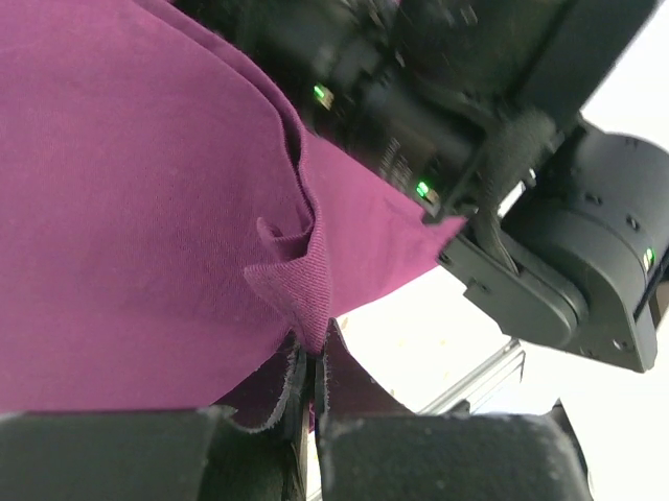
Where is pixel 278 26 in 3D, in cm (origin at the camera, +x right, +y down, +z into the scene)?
(-2.5, -9.2, 16.4)

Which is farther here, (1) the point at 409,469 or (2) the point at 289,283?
(2) the point at 289,283

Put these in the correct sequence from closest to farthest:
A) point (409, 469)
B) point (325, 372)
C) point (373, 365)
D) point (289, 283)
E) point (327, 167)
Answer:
point (409, 469) < point (325, 372) < point (289, 283) < point (327, 167) < point (373, 365)

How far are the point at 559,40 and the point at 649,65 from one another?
0.589 m

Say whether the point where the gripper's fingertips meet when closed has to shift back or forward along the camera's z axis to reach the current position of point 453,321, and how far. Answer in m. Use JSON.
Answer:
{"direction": "forward", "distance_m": 0.444}

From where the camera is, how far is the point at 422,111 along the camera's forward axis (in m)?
0.147

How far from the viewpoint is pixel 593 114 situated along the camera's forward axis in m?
0.593

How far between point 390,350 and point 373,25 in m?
0.415

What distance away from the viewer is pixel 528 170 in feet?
0.440

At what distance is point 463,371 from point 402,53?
609 millimetres

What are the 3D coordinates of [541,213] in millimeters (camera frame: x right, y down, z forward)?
(74, -15, 149)

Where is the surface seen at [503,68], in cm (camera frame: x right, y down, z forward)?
(4.6, -5.2, 11.4)

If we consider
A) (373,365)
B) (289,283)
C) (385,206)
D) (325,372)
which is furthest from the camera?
(373,365)

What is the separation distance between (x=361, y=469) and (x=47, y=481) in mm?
23

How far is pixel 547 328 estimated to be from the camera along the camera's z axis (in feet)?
0.482

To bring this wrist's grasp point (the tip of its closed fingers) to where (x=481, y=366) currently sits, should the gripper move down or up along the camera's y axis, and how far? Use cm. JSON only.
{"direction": "down", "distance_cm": 17.1}

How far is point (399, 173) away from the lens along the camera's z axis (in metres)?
0.166

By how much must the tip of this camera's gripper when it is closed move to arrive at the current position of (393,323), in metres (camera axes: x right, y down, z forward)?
(0.072, 0.060, 0.351)

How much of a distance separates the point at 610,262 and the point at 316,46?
0.134m

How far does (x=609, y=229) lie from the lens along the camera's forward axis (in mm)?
141

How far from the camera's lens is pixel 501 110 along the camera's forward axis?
123mm

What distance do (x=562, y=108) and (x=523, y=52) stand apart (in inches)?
0.78

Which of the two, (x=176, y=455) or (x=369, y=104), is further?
(x=369, y=104)

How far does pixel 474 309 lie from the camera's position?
62.4 centimetres

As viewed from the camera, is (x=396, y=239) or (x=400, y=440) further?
(x=396, y=239)

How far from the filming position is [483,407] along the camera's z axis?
738mm

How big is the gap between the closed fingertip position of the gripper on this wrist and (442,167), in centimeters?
7.2
